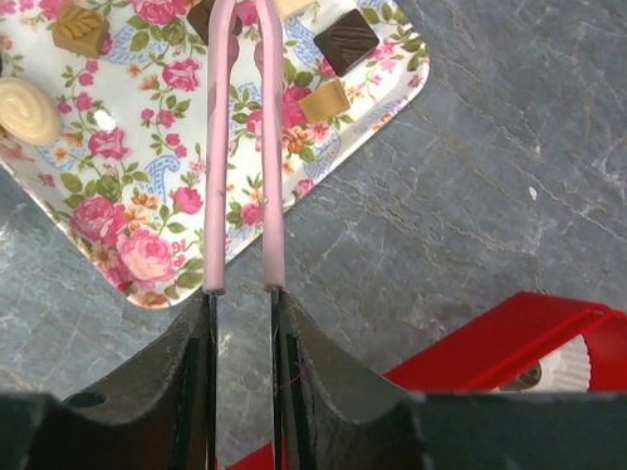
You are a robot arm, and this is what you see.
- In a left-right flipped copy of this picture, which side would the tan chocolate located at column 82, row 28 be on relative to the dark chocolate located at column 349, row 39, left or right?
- right
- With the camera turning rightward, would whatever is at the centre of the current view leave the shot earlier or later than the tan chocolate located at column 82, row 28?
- later
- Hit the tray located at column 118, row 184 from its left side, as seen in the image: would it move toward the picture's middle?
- yes
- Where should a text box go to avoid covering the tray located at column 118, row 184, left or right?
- right
